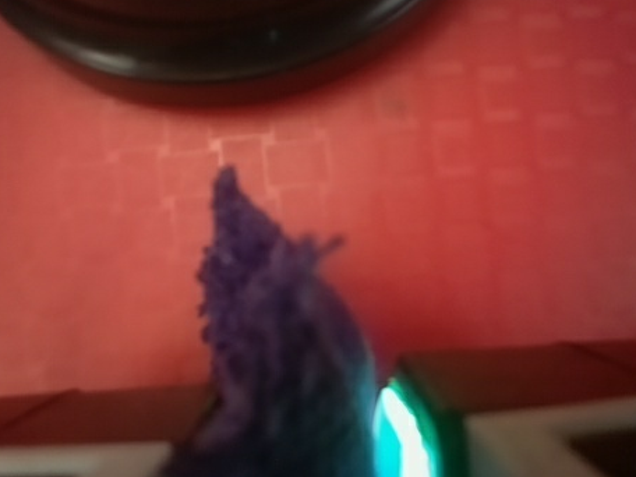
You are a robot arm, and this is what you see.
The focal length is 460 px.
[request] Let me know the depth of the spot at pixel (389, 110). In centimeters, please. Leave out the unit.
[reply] 7.3
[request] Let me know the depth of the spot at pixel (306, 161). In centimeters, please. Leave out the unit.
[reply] 7.2
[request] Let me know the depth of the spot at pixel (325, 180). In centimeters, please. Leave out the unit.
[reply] 7.2
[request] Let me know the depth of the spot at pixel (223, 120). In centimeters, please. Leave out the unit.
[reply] 7.3
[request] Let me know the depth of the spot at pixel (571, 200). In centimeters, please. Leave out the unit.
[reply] 7.1
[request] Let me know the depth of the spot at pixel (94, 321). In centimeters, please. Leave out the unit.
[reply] 7.1
